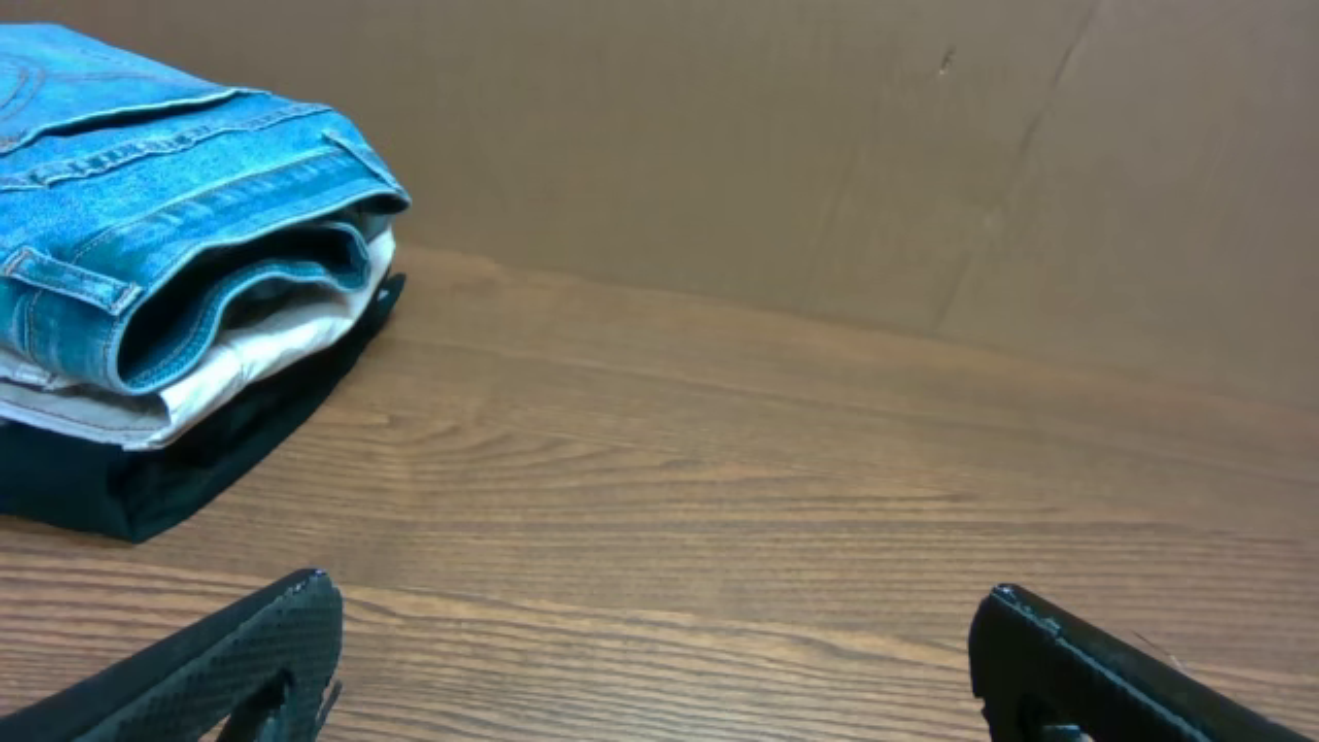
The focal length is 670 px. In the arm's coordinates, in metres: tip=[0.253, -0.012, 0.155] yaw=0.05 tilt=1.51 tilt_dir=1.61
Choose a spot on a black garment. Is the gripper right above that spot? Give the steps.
Black garment: at (79, 485)
Spot straight below the gripper: below the picture
Offset right in the picture ≈ -0.203 m
Offset up in the picture ≈ 0.138 m
Picture right, in the arm's axes = (cos(yaw), sin(yaw)) = (cos(0.05), sin(0.05)) = (0.999, 0.050)
Picture up, in the arm's axes = (-sin(yaw), cos(yaw)) = (-0.050, 0.999)
Move = offset right · picture right + offset up · picture up = -0.203 · (0.999, 0.050) + 0.138 · (-0.050, 0.999) = (-0.210, 0.128) m
Target = tip + move = (0.253, -0.012) + (-0.210, 0.128) = (0.043, 0.116) m
Length of the move = √((-0.210)² + 0.128²) = 0.246 m
Lined up (within 0.02 m)? 0.246 ≥ 0.02, so no
